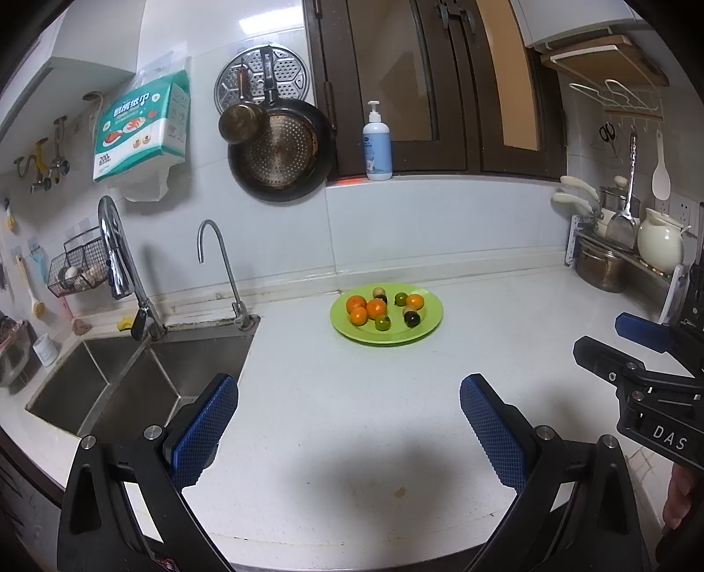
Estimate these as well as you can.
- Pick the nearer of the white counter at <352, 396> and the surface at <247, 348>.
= white counter at <352, 396>
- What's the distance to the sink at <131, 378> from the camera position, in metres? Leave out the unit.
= 0.460
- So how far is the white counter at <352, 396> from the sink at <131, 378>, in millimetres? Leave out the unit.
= 524
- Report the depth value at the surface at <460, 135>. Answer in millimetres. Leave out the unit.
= 543
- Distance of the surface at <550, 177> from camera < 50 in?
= yes
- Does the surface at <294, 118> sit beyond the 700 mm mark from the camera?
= no
